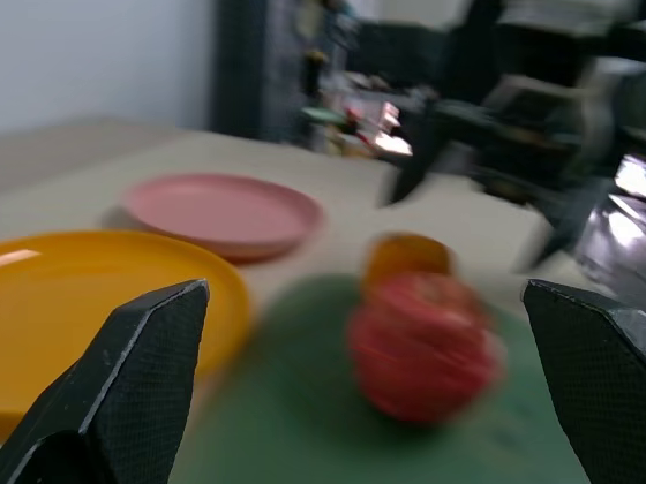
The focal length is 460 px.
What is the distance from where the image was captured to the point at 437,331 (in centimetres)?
20.9

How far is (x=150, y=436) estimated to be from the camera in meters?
0.070

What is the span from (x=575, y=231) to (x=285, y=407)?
0.169 metres

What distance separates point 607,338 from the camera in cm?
7.2

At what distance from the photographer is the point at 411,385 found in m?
0.213

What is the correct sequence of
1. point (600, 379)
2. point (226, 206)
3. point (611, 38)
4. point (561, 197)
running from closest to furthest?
point (600, 379) < point (611, 38) < point (561, 197) < point (226, 206)

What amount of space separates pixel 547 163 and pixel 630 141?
1.57 inches

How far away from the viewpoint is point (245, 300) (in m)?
0.302

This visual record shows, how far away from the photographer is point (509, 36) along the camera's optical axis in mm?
224

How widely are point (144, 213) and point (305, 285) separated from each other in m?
0.177

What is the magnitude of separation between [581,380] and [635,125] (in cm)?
20.5

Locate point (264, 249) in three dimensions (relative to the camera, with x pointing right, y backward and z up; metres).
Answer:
(-0.050, -0.394, -0.007)

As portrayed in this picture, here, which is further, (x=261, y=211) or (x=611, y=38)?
(x=261, y=211)

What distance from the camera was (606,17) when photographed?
0.201 m

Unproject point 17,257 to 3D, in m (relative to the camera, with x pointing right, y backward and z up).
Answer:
(-0.214, -0.315, -0.011)

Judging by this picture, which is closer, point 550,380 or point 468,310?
point 550,380

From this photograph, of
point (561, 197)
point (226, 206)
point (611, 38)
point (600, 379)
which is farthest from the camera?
point (226, 206)

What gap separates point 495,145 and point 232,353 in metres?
0.196

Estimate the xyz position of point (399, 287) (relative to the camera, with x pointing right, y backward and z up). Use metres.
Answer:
(0.040, -0.235, -0.024)

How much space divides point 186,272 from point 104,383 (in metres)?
0.298

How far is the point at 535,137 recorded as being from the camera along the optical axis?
0.246 meters

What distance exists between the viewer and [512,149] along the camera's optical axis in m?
0.257
